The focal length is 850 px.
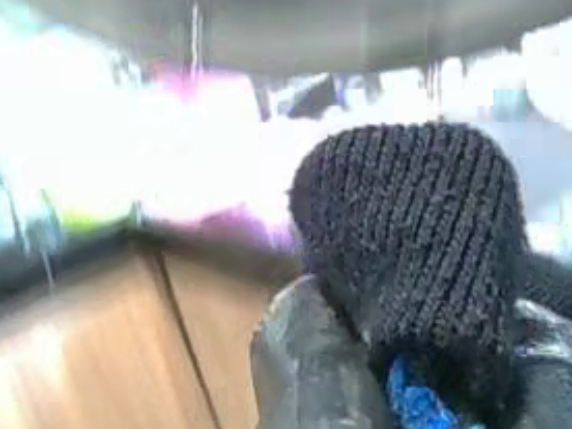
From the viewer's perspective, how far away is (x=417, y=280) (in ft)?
0.25

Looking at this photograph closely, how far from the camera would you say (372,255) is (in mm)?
80

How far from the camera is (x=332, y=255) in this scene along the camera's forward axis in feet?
0.27

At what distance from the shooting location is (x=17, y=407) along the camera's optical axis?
1.18 metres

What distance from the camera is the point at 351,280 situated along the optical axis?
3.17 inches

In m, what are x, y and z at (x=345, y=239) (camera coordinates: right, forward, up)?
(0.006, 0.083, -0.002)

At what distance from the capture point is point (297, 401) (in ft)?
0.23

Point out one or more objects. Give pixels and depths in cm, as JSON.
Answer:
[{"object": "black knit sock", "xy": [415, 255], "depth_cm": 7.8}]

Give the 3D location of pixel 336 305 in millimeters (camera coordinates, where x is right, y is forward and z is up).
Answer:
(5, 85, -9)

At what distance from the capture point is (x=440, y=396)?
7.1 cm

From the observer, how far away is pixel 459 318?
72 millimetres
